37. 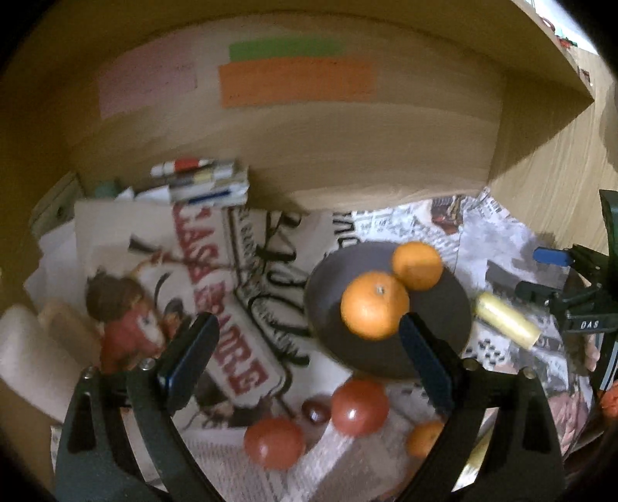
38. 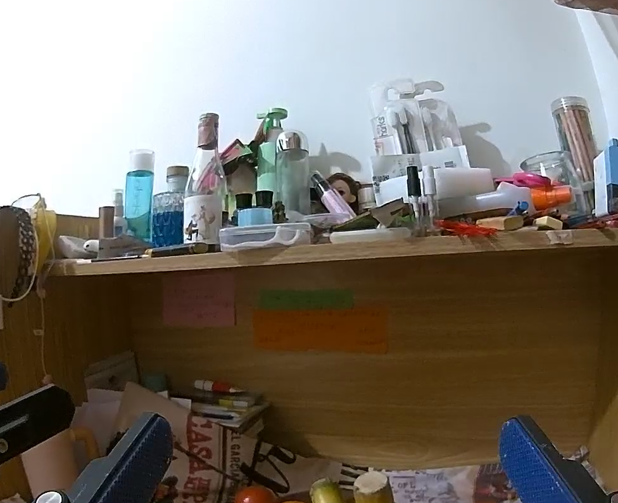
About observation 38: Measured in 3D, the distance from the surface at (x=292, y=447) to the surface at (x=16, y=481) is 44.3 cm.
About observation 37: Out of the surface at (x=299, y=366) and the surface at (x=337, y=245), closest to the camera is the surface at (x=299, y=366).
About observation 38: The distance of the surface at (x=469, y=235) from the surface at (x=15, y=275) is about 54.3 cm.
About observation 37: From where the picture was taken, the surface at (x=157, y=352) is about 20.2 cm away.
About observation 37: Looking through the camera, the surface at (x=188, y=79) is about 20.9 cm away.
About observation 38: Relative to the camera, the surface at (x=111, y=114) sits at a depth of 74.2 cm.
